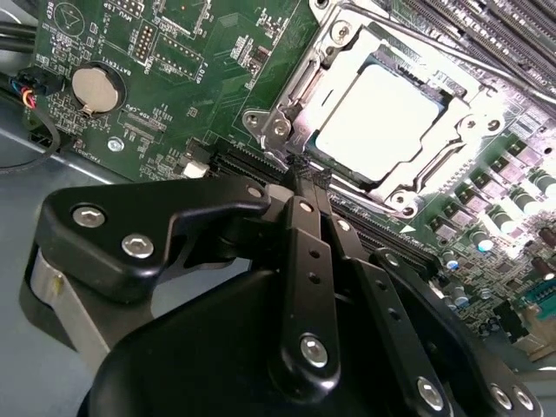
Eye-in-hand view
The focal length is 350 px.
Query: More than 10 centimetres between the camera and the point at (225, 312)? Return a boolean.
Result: false
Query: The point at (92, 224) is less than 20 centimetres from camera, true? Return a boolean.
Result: true
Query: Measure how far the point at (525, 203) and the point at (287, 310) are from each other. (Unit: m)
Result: About 0.158 metres.
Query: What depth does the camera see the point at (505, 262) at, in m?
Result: Its depth is about 0.199 metres.
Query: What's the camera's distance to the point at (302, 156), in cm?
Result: I'd estimate 16.2 centimetres.
